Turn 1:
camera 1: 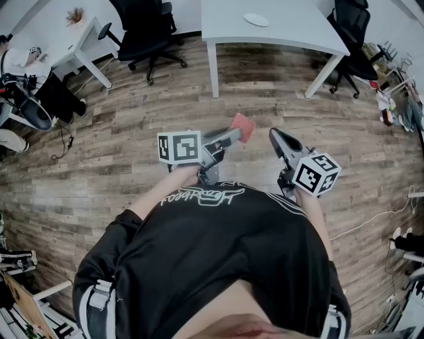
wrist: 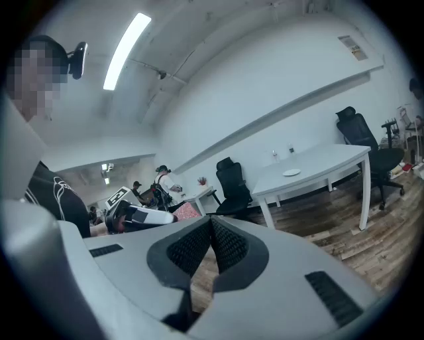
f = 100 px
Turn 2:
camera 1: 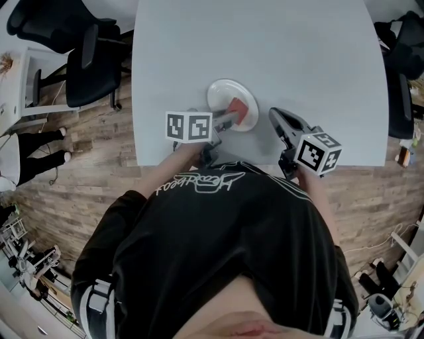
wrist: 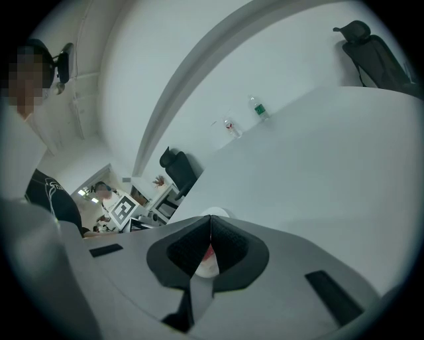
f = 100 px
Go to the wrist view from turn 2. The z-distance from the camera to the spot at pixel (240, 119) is seventy-six centimetres.
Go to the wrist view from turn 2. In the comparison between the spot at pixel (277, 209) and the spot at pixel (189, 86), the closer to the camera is the spot at pixel (277, 209).
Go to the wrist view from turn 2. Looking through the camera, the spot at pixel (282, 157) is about twenty-four centimetres away.
